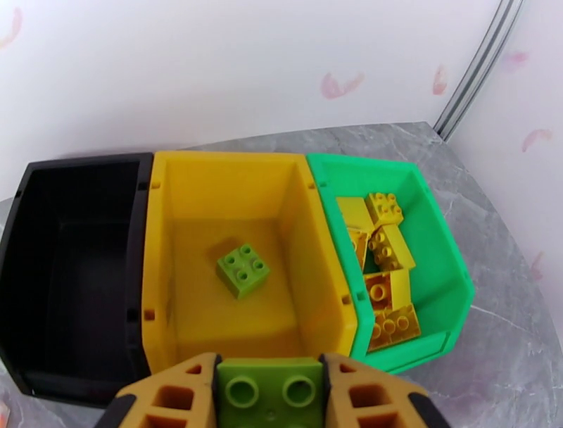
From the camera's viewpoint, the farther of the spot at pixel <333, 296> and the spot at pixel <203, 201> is the spot at pixel <203, 201>.
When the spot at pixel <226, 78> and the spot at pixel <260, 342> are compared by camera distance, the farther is the spot at pixel <226, 78>.
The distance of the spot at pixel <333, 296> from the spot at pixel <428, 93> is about 17 in.
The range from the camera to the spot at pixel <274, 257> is 10 in.
